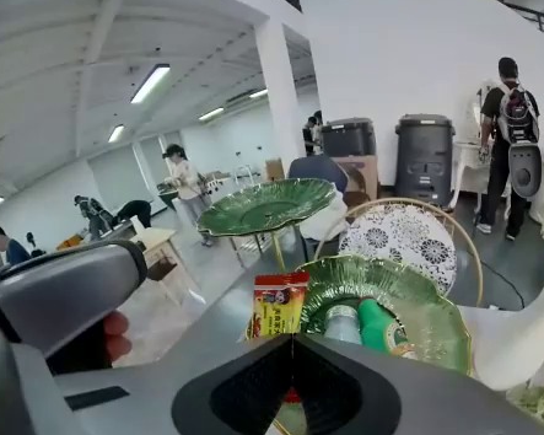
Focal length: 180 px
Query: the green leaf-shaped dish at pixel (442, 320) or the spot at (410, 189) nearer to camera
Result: The green leaf-shaped dish at pixel (442, 320) is closest.
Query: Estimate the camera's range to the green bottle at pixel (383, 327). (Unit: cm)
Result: About 11.4 centimetres.
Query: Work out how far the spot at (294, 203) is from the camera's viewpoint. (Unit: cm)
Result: Estimated at 22.7 centimetres.
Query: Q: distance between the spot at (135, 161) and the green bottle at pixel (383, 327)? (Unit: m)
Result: 6.574 metres
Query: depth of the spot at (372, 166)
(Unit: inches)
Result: It's about 63.7 inches away.
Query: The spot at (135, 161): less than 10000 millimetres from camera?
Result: yep
